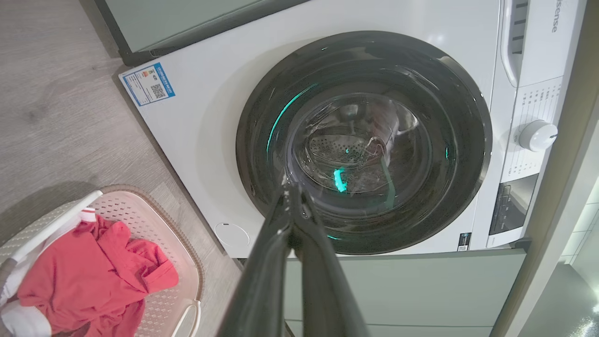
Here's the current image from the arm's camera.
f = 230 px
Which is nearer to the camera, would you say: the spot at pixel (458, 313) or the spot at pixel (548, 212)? the spot at pixel (548, 212)
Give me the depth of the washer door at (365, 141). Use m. 0.474 m
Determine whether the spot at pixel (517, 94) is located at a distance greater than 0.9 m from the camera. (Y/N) N
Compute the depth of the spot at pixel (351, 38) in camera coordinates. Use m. 0.336 m
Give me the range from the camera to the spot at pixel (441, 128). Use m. 0.395 m
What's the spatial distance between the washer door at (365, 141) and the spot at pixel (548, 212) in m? 0.509 m
